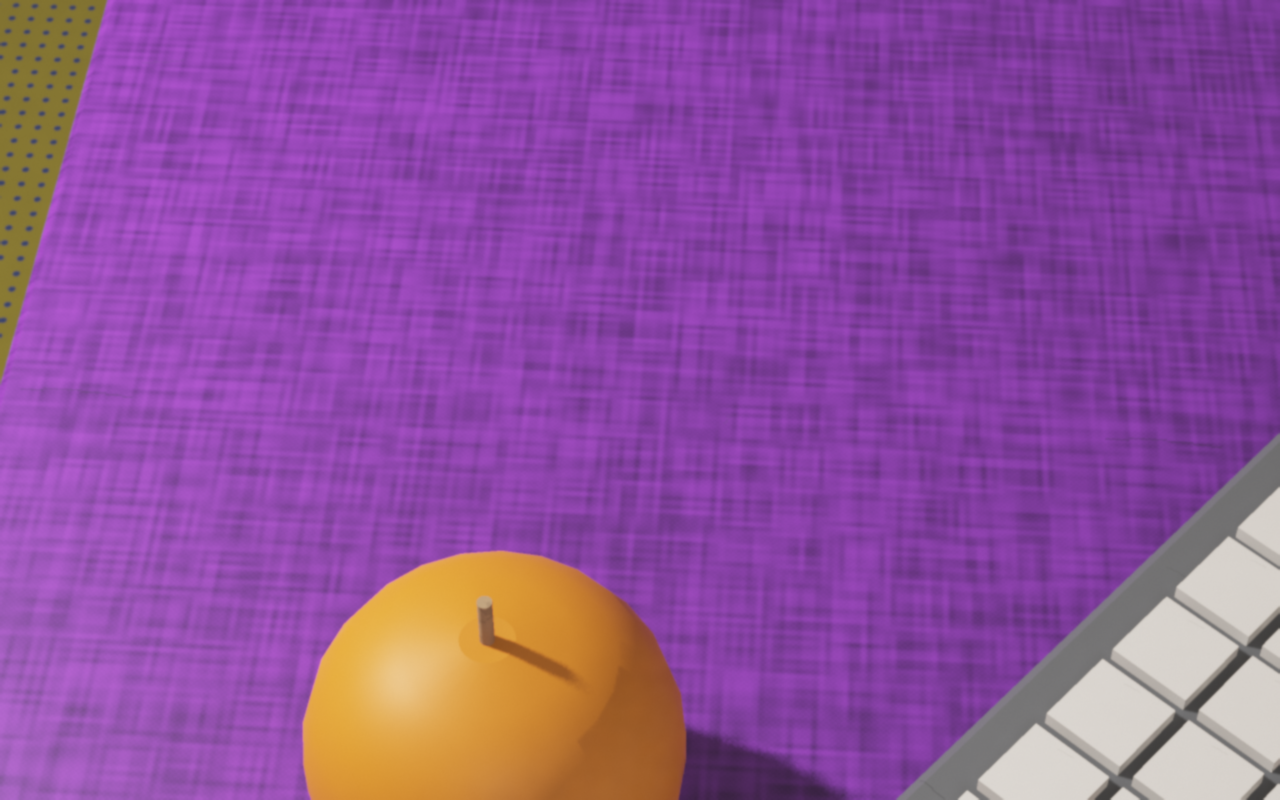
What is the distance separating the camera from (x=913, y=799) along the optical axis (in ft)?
1.584

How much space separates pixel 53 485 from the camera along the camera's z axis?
1.793 ft

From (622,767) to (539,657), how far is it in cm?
2.2

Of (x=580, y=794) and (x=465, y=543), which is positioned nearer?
(x=580, y=794)

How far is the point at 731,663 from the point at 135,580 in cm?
11.5

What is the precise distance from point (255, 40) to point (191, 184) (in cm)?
4.7

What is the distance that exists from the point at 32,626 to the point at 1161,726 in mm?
209

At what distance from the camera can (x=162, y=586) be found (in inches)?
20.89

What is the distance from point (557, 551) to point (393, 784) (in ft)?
0.328

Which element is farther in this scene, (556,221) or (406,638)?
(556,221)

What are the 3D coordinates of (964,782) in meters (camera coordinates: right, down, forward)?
(0.056, 0.066, 0.485)

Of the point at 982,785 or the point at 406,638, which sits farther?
the point at 982,785

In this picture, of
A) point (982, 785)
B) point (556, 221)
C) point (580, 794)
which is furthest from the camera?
point (556, 221)

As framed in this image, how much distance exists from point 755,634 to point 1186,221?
0.468 ft

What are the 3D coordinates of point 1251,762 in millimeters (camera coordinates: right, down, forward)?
(107, 63, 488)

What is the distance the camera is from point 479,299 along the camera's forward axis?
578 millimetres

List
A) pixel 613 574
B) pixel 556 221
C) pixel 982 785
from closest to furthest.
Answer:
pixel 982 785 < pixel 613 574 < pixel 556 221

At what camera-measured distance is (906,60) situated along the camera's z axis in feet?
2.049

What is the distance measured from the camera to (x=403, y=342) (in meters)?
0.571

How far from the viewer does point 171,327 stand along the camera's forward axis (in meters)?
0.573

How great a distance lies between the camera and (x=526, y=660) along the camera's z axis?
0.447 m

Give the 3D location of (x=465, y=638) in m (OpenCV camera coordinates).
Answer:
(-0.028, 0.038, 0.450)

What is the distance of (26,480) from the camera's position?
0.547 m
